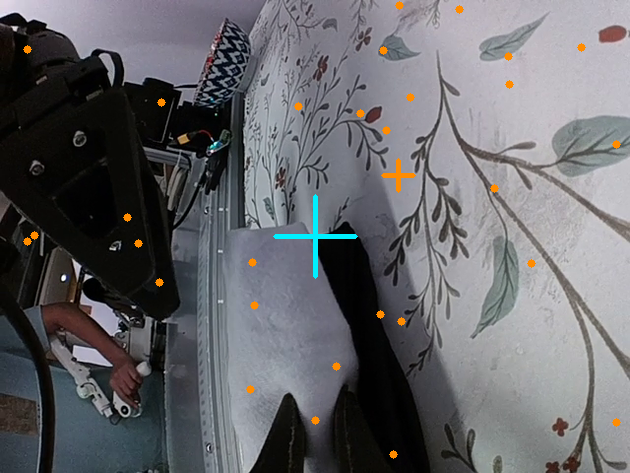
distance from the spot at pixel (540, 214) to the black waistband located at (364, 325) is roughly 6.6 cm
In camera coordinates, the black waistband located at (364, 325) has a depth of 11.0 cm.
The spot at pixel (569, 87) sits 6.3 cm from the camera.
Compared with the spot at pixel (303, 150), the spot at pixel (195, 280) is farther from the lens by 23.0 cm.
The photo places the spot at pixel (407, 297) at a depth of 10.4 cm.
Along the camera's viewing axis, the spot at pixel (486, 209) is 8.3 cm out.
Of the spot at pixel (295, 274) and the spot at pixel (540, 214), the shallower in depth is the spot at pixel (540, 214).
